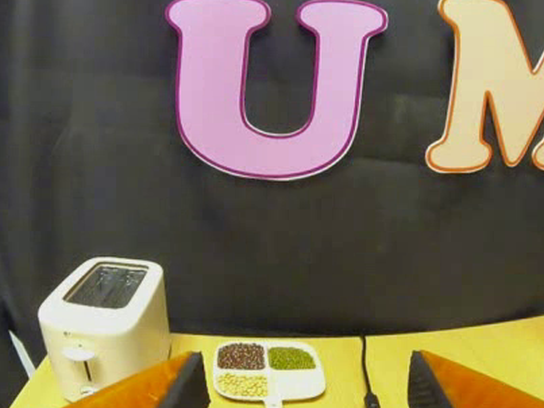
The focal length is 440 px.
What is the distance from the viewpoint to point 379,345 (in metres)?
0.65

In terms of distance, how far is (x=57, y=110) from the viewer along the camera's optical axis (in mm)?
573

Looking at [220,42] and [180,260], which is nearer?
[220,42]

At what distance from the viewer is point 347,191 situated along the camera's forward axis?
613 millimetres

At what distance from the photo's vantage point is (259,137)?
23.17 inches

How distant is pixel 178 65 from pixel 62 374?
47.2 cm

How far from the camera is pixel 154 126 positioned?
585 mm

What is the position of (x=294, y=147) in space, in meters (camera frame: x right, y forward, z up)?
(0.031, 0.593, 0.088)

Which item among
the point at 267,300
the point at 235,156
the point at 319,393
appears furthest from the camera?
the point at 267,300

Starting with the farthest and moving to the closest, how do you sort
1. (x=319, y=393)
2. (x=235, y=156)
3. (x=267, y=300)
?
(x=267, y=300), (x=235, y=156), (x=319, y=393)

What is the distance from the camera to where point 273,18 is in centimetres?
53.5

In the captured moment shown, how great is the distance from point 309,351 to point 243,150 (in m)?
0.35

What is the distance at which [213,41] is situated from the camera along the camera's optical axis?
1.778 feet

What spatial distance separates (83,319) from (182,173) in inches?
10.92

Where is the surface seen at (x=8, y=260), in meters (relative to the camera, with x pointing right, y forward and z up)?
(-0.453, 0.639, -0.119)

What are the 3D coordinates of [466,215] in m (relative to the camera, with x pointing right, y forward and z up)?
(0.304, 0.630, -0.026)

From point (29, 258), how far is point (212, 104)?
0.43 m

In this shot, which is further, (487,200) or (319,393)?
(487,200)

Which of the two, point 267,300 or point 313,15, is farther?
point 267,300

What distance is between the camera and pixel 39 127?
0.58 m

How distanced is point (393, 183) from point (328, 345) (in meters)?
0.31

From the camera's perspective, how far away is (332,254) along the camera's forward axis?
65.0cm

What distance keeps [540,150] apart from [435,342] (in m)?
0.40
